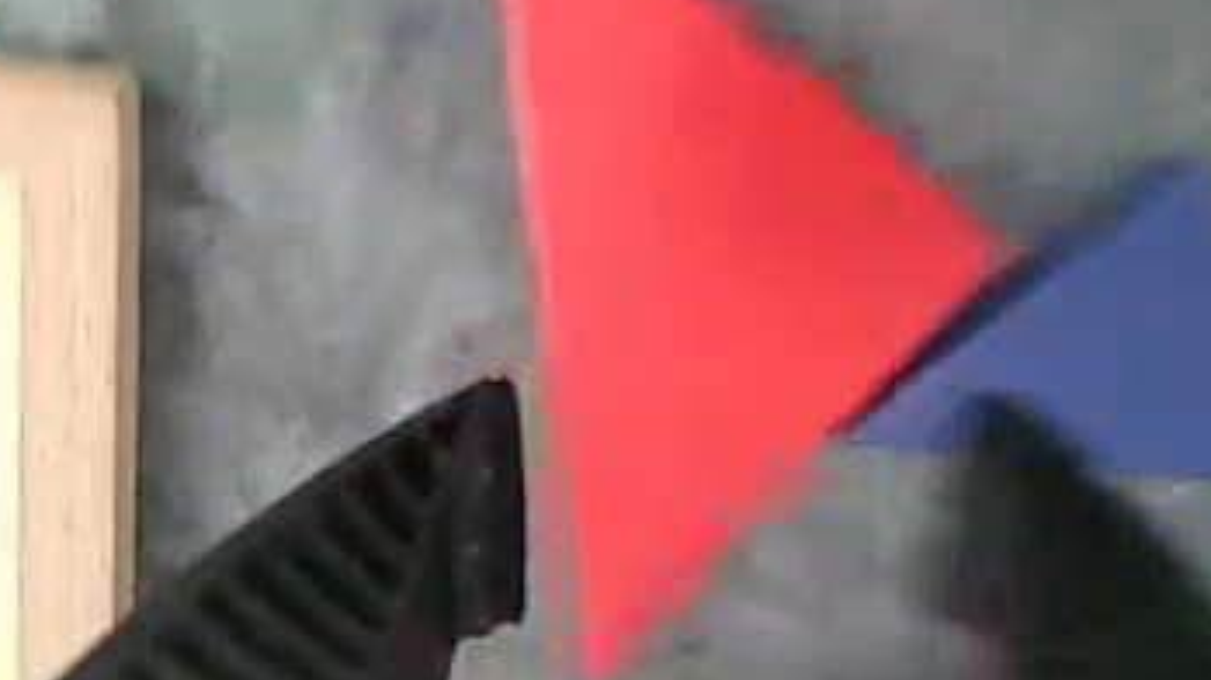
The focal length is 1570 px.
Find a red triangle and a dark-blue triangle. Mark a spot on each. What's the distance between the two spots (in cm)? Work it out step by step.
Red triangle: at (744, 258), depth ≈ 16.9 cm
Dark-blue triangle: at (1153, 331), depth ≈ 17.4 cm
Gap in the image plane ≈ 4.6 cm
Depth gap = 17.4 - 16.9 = 0.5 cm
Total distance = √(gap in the image plane² + depth gap²) = √(4.6² + 0.5²) = 4.6 cm
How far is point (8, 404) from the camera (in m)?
0.176
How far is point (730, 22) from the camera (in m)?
0.164
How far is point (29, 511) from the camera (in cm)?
17.2
